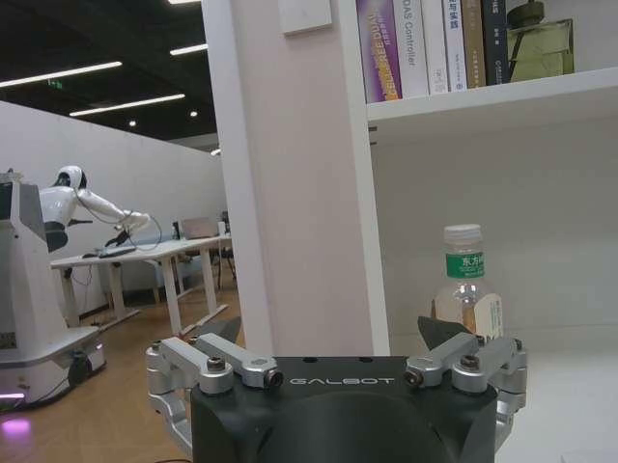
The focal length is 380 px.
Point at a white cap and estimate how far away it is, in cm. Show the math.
Pixel: (466, 233)
Endpoints: (444, 235), (481, 232)
Span in pixels = √((481 - 444)² + (235 - 232)²) = 37 px
True span ≈ 4.0 cm
Depth = focal length × true span / span in pixels = 380 × 4.0 / 37 = 41.1 cm
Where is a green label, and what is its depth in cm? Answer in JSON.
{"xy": [462, 265], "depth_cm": 42.0}
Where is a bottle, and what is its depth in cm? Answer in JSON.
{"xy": [466, 301], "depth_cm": 41.4}
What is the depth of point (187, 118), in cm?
671.3
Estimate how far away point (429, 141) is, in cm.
61.4
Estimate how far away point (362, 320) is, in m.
0.68
